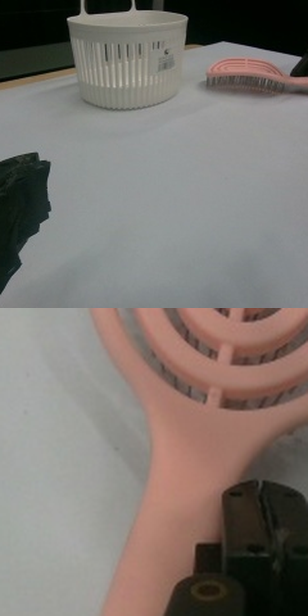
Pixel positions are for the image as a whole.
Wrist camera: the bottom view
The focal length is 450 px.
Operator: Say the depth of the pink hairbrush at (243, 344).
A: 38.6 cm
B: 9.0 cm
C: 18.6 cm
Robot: B
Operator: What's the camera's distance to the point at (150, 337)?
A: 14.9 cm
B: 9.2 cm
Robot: B
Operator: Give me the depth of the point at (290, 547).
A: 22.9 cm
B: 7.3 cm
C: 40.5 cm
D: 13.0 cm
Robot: B
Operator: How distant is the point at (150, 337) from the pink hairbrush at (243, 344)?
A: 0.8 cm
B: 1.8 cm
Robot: B
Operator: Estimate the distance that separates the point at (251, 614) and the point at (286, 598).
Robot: 0.6 cm
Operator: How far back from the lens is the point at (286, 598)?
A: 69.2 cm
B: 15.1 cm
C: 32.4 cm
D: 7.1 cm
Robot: D
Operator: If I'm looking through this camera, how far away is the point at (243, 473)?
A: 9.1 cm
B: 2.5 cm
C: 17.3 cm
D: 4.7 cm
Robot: A
